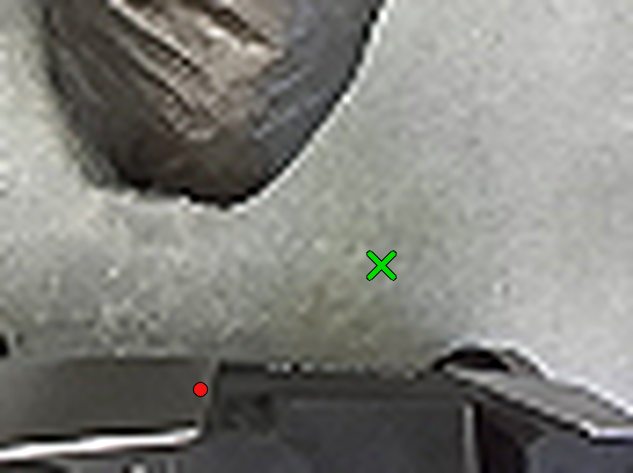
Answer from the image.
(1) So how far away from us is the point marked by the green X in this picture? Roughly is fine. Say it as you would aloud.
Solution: thirty-one inches
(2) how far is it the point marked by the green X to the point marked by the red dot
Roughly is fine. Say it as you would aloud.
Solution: sixteen inches
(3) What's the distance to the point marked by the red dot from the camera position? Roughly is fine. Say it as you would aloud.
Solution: seventeen inches
